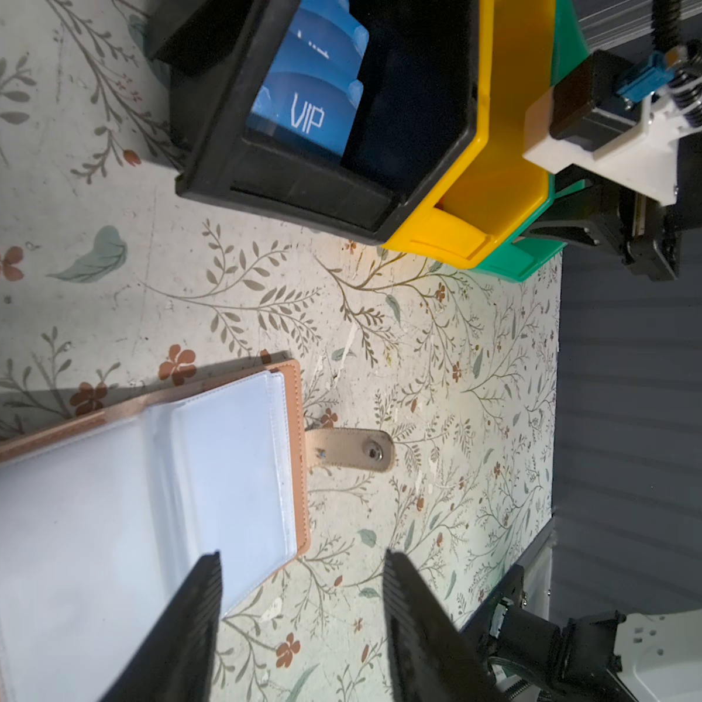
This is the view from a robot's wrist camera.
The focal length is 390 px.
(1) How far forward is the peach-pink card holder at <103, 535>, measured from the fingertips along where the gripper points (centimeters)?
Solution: 3.8 centimeters along the approach axis.
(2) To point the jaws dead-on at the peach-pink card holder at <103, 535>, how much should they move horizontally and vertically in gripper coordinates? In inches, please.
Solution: The gripper should go 2.8 inches to the left and 1.3 inches down.
